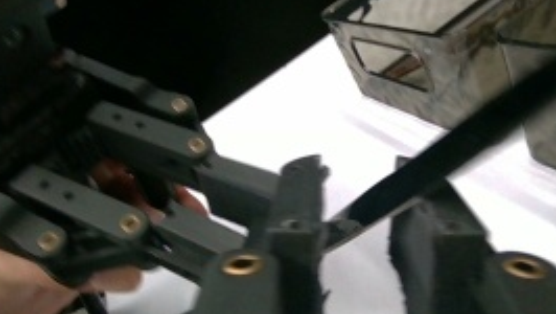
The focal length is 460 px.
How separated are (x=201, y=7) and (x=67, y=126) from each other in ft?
2.928

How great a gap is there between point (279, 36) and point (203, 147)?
3.105ft

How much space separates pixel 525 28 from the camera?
21.9 cm

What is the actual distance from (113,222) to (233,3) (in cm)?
94.6

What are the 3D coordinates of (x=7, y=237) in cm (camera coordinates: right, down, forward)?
(-7.7, 2.3, 13.5)

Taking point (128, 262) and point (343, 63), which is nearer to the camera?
point (128, 262)

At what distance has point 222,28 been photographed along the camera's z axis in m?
1.022

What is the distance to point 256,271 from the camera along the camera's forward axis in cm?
6.7

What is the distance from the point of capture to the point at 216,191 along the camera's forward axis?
148 millimetres

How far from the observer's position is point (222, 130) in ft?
1.583

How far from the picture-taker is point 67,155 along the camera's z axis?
169 millimetres

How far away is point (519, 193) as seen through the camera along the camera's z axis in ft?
0.741

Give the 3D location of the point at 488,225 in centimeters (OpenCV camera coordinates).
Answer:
(10.6, 3.4, 22.2)

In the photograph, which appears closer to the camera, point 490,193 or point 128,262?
point 128,262

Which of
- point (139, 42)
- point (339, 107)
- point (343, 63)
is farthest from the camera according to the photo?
point (139, 42)

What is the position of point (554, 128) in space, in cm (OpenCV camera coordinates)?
(13.0, -1.3, 20.3)

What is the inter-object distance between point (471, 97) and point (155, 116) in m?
0.171

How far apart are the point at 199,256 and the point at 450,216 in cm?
7.7

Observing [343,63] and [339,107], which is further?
[343,63]

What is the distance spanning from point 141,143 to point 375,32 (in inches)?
7.21

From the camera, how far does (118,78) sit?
176mm

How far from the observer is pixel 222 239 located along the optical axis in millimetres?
125

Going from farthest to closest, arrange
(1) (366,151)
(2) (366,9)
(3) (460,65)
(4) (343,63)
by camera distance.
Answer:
(4) (343,63), (2) (366,9), (1) (366,151), (3) (460,65)
